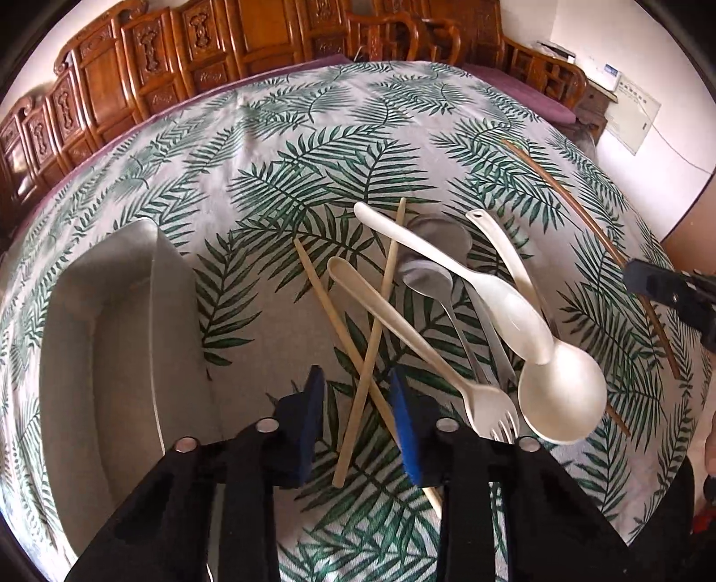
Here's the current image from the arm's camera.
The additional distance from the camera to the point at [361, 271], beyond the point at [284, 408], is 8.3 cm.
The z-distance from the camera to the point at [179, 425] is 9.0 cm.
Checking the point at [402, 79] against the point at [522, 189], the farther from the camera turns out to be the point at [402, 79].
